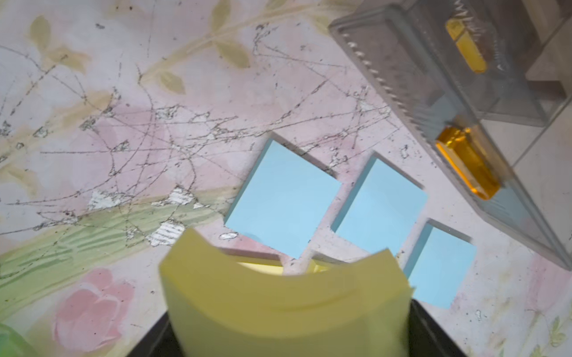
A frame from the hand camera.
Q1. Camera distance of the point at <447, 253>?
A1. About 13.1 in.

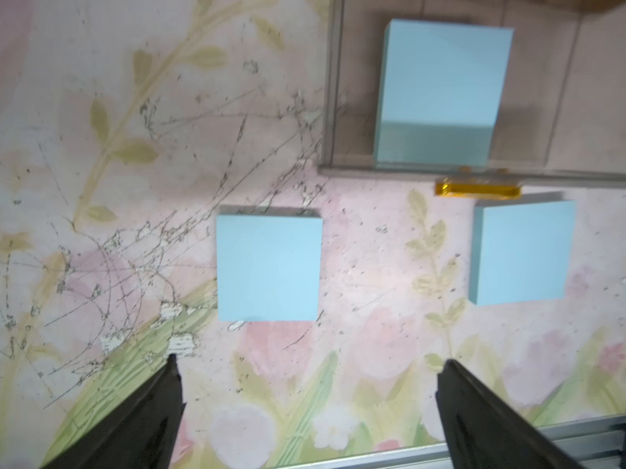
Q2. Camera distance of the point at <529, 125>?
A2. About 7.9 in.

